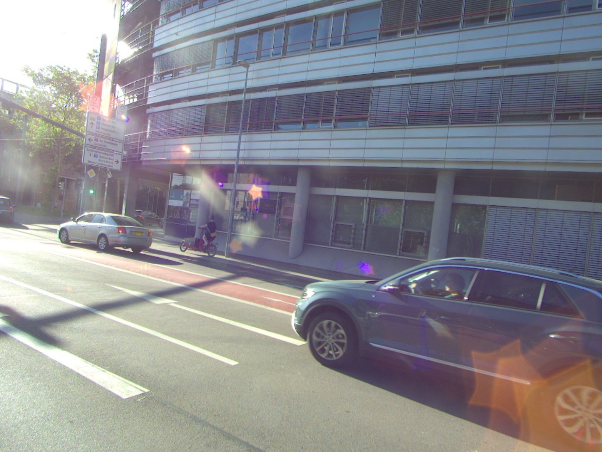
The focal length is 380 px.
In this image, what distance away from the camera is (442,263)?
1381 cm

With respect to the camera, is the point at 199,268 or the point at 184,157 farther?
the point at 184,157

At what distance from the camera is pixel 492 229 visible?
539 inches

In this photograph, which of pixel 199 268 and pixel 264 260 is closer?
pixel 199 268

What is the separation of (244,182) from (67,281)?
12.3 metres

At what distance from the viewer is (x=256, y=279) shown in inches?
498

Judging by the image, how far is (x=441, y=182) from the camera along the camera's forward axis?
13950 mm

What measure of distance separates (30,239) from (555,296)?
18699 mm

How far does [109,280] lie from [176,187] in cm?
1639

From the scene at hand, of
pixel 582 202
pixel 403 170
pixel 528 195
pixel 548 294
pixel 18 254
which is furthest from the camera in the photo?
pixel 403 170

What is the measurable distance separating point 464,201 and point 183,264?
1067 centimetres

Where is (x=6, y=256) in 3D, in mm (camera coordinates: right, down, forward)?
(-8120, 798, 10278)

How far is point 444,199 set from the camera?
1386cm

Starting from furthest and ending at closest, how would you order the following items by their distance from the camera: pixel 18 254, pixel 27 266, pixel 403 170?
1. pixel 403 170
2. pixel 18 254
3. pixel 27 266

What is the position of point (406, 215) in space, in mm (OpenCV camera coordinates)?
(4284, -388, 15524)

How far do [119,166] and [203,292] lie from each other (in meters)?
17.2

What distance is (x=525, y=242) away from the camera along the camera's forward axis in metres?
13.2

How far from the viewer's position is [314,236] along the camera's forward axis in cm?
1739

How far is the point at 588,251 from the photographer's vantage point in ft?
40.7

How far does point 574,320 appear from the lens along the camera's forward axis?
143 inches

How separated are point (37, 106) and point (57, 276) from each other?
123ft

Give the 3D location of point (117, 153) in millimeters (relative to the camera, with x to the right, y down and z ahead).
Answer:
(-11042, -4216, 22749)

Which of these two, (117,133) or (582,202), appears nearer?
(582,202)
